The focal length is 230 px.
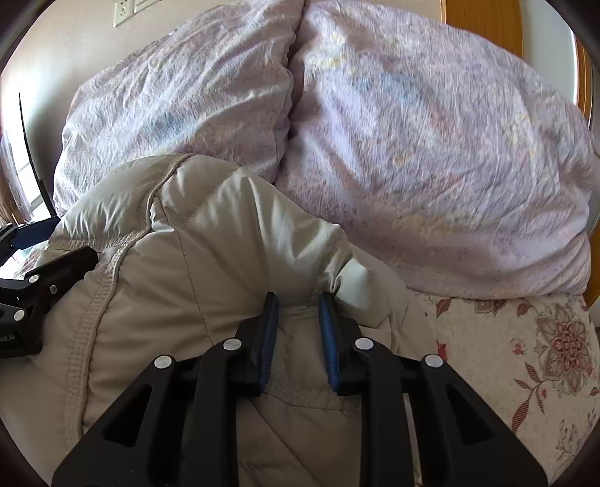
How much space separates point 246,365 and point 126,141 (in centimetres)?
35.1

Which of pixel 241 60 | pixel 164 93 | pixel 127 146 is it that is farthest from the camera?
pixel 127 146

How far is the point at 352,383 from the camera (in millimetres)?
63

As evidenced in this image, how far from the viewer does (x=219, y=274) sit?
0.114 meters

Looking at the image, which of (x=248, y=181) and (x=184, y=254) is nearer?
(x=184, y=254)

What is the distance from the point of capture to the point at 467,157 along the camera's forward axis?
15.9cm

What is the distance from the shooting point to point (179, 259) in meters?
0.105

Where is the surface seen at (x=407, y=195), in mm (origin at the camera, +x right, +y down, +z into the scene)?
(105, -46, 203)

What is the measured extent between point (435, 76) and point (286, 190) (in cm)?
20.3

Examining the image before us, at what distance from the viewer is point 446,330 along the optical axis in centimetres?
17.7

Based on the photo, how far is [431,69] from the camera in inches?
5.92

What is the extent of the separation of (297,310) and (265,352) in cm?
4.3

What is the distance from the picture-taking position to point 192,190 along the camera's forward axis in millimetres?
127

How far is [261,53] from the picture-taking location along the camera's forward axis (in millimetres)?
180

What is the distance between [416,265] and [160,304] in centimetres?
22.3

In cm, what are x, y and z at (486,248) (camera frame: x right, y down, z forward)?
(20.3, 0.6, 18.9)

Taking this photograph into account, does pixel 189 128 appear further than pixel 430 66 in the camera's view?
Yes

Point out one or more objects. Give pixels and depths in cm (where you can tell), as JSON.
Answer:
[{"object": "flowered sheet", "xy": [525, 355]}, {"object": "jacket", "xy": [224, 232], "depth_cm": 11.8}]
